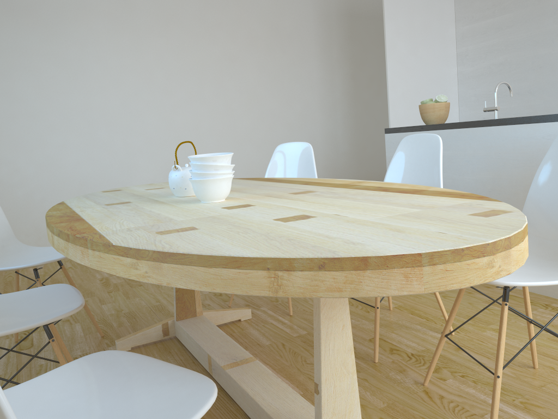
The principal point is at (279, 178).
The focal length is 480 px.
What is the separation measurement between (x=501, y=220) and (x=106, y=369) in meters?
0.86

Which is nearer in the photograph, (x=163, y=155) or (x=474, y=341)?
(x=474, y=341)

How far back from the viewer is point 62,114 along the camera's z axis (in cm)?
453

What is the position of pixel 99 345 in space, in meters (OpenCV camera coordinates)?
(-0.86, 0.80, 2.32)

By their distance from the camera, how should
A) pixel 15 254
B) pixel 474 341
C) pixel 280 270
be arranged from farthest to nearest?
pixel 15 254 → pixel 474 341 → pixel 280 270

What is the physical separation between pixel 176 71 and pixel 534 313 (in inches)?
156

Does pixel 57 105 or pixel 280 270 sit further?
pixel 57 105

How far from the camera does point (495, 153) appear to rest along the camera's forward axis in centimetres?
273

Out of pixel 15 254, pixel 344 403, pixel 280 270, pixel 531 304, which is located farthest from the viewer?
pixel 531 304

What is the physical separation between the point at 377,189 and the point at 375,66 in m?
4.98

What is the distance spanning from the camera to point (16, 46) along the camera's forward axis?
14.2ft

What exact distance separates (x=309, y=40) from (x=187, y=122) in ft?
6.02

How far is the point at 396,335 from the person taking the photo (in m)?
2.18

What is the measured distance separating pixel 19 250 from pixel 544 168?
2317mm

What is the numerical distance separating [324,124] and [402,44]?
153 centimetres

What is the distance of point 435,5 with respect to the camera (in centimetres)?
492

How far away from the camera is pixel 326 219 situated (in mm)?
1102

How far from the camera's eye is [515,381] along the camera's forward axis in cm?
173

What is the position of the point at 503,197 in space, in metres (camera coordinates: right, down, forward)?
(1.26, 0.11, 2.72)

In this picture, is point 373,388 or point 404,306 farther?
point 404,306

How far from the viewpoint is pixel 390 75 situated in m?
4.66

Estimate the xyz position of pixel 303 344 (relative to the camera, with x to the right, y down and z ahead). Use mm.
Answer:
(109, 740, 2159)

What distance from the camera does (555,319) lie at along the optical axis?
7.32ft
